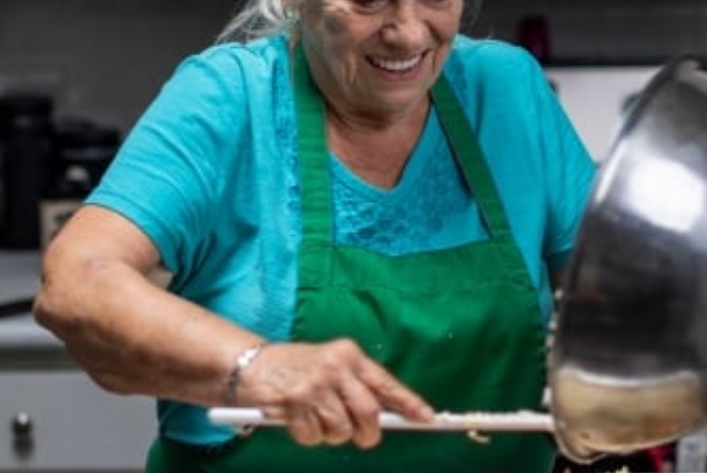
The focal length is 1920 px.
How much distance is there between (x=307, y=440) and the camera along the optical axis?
1439 mm

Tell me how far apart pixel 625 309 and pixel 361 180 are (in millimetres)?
591

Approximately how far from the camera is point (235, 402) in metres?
1.49

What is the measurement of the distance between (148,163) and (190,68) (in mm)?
143

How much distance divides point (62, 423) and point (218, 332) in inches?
51.2

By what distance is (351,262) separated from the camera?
1874 millimetres

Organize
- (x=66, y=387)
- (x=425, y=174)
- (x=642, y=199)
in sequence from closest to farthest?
(x=642, y=199) < (x=425, y=174) < (x=66, y=387)

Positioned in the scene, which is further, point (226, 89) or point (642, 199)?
point (226, 89)

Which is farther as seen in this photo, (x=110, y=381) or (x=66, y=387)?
(x=66, y=387)

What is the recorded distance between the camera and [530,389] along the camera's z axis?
1.92 meters

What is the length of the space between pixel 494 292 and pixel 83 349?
45 centimetres

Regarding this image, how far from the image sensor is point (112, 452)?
279cm

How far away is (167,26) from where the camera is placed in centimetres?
337

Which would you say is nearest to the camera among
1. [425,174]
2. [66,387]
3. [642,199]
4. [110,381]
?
[642,199]

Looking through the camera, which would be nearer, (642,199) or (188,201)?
(642,199)

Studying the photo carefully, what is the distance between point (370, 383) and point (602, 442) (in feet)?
0.58

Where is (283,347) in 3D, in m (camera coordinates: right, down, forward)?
(-0.05, 0.09, 1.49)

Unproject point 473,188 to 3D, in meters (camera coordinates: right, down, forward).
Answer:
(0.12, -0.05, 1.91)

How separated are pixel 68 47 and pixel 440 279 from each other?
1646mm

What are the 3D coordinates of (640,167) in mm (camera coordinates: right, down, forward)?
(203, -48, 1350)

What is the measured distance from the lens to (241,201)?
1.85 m

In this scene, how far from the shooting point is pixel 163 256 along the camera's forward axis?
1.75m

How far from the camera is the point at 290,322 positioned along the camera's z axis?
73.0 inches
